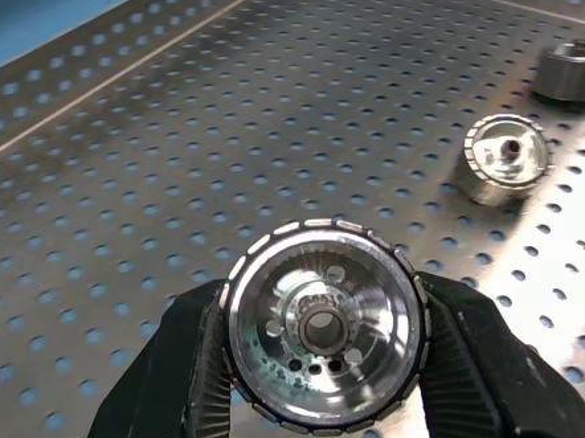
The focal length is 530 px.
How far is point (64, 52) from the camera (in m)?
0.307
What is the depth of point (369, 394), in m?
0.085
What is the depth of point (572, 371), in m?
0.203
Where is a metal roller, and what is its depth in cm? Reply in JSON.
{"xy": [507, 155], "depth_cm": 24.5}
